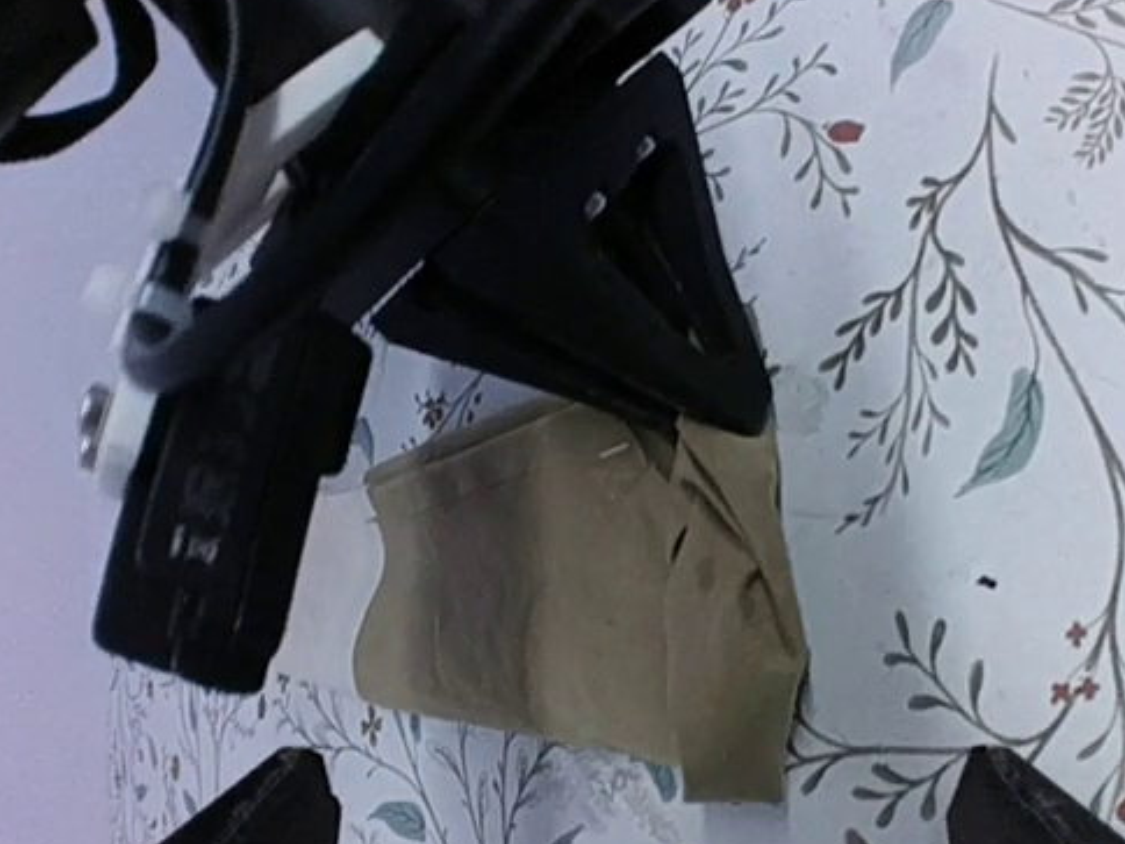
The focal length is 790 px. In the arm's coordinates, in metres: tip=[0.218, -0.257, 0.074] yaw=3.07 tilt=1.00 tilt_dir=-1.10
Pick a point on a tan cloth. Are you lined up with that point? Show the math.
Tan cloth: at (589, 575)
Where the gripper would land if lowered straight down: (864, 752)
Error right in the picture: about -0.068 m
Error up in the picture: about 0.043 m
Picture right, in the arm's axes = (cos(yaw), sin(yaw)) = (cos(3.07), sin(3.07)) = (-0.997, 0.072)
Picture up, in the arm's axes = (-sin(yaw), cos(yaw)) = (-0.072, -0.997)
Move = error right * picture right + error up * picture up = -0.068 * (-0.997, 0.072) + 0.043 * (-0.072, -0.997) = (0.065, -0.048) m
Target = tip + move = (0.218, -0.257) + (0.065, -0.048) = (0.283, -0.305) m
Distance to move = sqrt(0.065^2 + (-0.048)^2) = 0.081 m
Lined up (within 0.02 m)? 0.081 >= 0.02, so no
